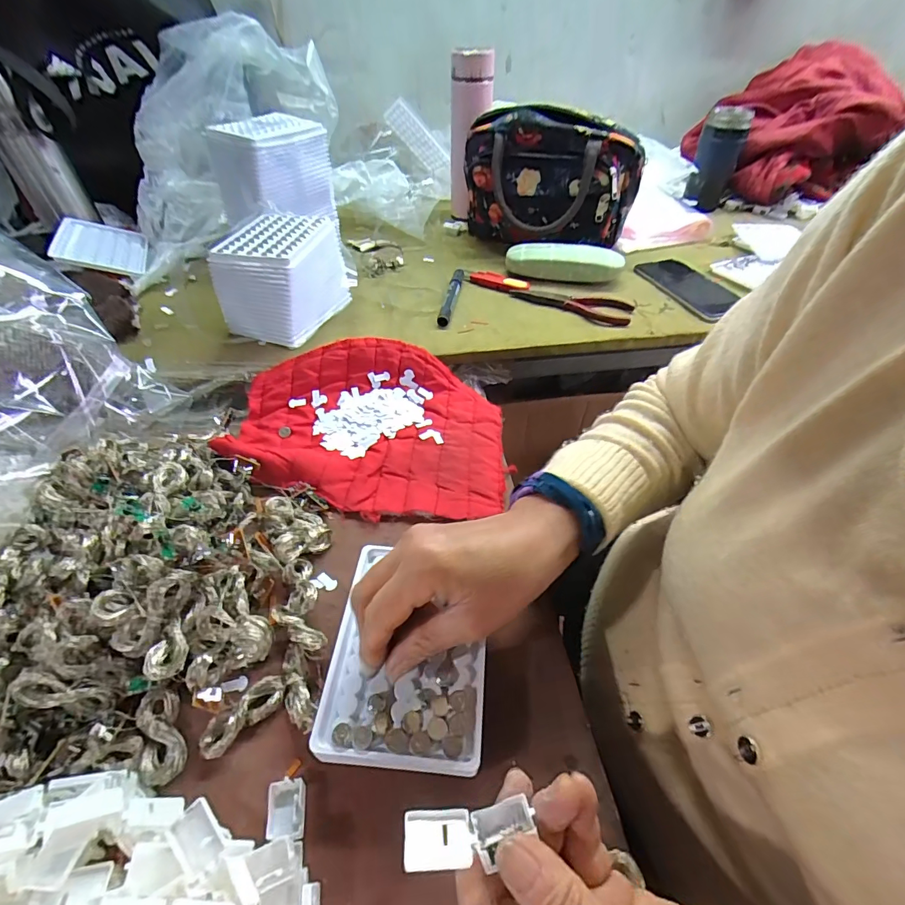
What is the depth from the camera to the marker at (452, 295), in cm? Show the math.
Opposite edges: (461, 269), (440, 328)
True size parallel to the image plane ≈ 8.2 cm
Size in the image = √((461 - 440)² + (328 - 269)²) = 63 px
Focal length ≈ 440 px
Depth = focal length × true size / size in the image = 440 × 8.2 / 63 = 57.3 cm
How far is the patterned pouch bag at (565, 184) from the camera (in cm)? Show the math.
Opposite edges: (464, 175), (641, 175)
True size parallel to the image plane ≈ 25.6 cm
Size in the image = 641 - 464 = 177 px
Depth = focal length × true size / size in the image = 440 × 25.6 / 177 = 63.6 cm
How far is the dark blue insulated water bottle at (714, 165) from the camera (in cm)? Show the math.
Opposite edges: (735, 105), (700, 211)
True size parallel to the image plane ≈ 19.7 cm
Size in the image = √((735 - 700)² + (211 - 105)²) = 112 px
Depth = focal length × true size / size in the image = 440 × 19.7 / 112 = 77.4 cm
